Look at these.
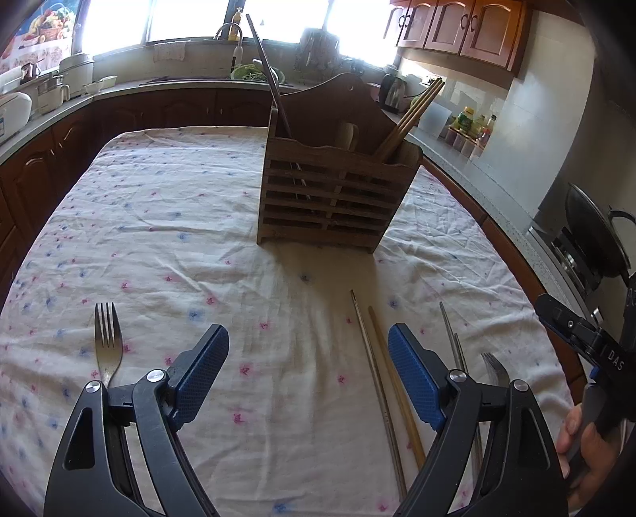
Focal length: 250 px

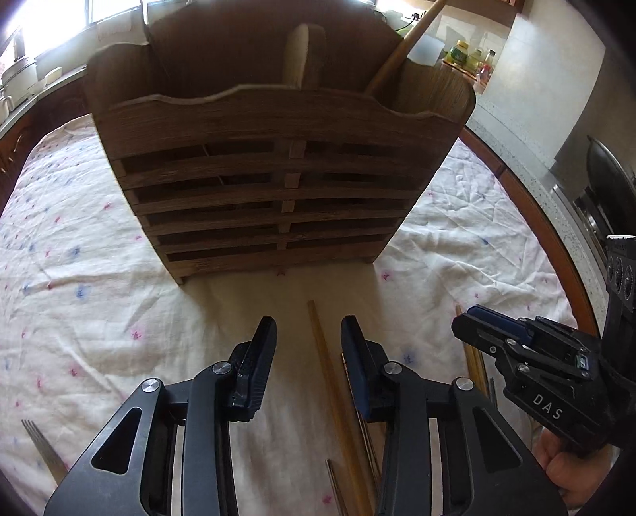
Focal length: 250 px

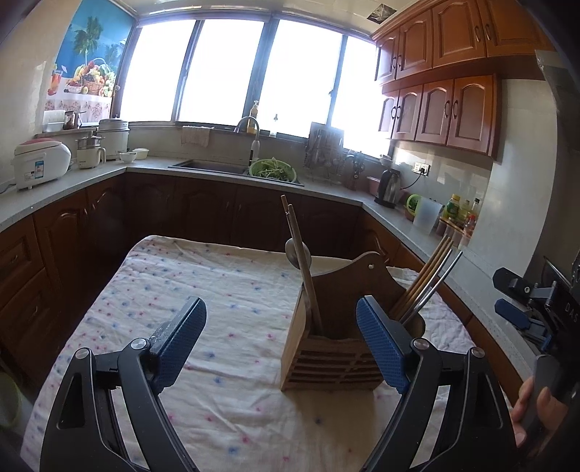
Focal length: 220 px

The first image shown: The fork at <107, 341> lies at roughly 14.0 centimetres from the camera.
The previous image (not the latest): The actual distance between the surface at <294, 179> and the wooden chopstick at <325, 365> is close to 10.0 centimetres.
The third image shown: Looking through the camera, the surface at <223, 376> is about 24.3 centimetres away.
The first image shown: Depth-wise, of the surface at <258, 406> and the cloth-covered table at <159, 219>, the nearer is the surface at <258, 406>.
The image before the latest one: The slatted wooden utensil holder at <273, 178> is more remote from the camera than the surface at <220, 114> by 2.9 centimetres.
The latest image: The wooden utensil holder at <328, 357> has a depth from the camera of 21.0 centimetres.
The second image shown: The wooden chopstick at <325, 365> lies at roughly 13.1 centimetres from the camera.
